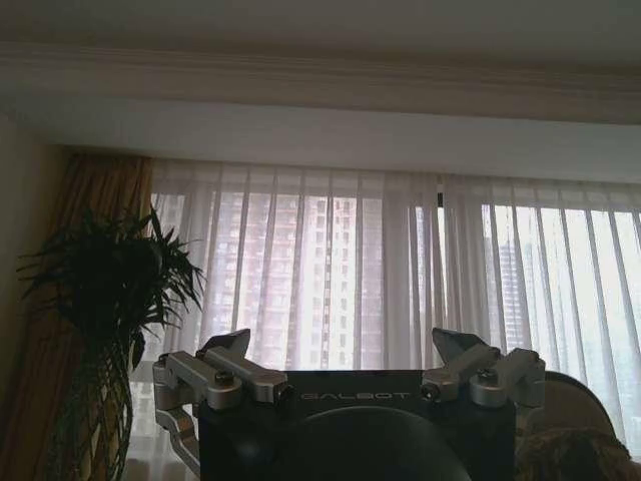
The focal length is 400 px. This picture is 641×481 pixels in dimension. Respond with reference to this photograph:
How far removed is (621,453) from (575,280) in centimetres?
131.1

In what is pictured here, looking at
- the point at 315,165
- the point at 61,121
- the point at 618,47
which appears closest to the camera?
the point at 618,47

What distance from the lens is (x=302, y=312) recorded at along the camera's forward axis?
2.410m

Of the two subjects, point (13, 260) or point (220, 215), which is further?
point (220, 215)

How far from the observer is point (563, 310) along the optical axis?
97.92 inches

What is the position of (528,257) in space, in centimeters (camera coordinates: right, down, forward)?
(134.9, 8.5, 258.1)

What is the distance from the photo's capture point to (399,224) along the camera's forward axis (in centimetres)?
258.7

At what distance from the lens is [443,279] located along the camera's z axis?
2.516 metres

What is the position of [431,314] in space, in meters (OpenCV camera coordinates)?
(0.671, 0.434, 2.443)

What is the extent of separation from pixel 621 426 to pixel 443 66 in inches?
90.10

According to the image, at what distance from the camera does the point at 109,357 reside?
167.1 centimetres

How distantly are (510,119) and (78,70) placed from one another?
2.017 m

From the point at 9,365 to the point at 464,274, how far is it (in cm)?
266.3

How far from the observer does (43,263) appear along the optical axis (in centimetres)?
221.5

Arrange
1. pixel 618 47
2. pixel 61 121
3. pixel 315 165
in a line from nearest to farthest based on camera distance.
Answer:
pixel 618 47 < pixel 61 121 < pixel 315 165

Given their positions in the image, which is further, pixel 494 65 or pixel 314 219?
pixel 314 219

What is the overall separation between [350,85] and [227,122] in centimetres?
64.1

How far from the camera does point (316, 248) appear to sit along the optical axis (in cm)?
252.1

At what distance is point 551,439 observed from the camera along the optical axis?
1502 millimetres

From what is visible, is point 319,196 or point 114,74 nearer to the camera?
point 114,74

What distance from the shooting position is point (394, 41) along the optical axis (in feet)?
5.654

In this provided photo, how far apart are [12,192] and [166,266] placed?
3.240ft

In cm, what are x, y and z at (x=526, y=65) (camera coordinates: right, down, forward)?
(95.6, -83.9, 184.4)
